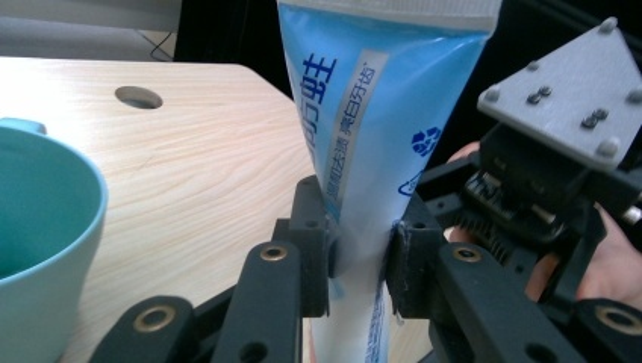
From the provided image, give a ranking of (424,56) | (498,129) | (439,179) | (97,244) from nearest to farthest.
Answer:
(424,56), (97,244), (498,129), (439,179)

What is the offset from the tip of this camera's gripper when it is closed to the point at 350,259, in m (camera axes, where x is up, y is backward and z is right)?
(-0.014, 0.026, -0.003)

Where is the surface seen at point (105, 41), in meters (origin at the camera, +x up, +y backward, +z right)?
(0.705, -1.643, -1.085)

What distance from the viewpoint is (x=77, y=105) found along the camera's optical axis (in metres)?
0.329

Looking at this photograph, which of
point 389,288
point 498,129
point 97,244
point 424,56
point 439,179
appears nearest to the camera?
point 424,56

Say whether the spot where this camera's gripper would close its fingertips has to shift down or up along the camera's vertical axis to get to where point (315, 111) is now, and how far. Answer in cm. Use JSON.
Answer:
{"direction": "up", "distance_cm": 2.2}

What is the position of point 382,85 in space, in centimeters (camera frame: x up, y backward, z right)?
(1.9, -6.5, 1.3)

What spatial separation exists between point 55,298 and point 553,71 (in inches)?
8.91

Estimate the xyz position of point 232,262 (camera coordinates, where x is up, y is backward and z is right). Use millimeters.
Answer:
(-66, -265, -71)

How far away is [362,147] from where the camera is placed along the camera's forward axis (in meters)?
0.072

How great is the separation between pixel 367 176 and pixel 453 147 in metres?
1.057

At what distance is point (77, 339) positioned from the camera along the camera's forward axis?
0.590 ft

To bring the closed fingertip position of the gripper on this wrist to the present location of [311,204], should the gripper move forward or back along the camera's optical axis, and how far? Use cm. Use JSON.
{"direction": "back", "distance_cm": 2.4}

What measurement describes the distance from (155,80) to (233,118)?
0.369 ft

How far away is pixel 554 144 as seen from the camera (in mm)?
132

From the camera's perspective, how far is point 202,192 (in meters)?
0.311

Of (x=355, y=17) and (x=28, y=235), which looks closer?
(x=355, y=17)

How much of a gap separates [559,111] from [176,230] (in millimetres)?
260

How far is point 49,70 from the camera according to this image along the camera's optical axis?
0.350 m

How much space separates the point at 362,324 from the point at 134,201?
9.46 inches

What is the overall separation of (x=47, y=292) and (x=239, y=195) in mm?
217

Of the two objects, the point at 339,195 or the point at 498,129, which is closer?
the point at 339,195

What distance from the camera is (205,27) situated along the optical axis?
1312 mm

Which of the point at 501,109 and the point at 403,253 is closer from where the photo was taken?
the point at 403,253

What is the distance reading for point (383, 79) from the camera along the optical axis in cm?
6.5

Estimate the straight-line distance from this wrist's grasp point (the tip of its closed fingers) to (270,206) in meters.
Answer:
0.236

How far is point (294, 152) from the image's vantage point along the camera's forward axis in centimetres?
45.0
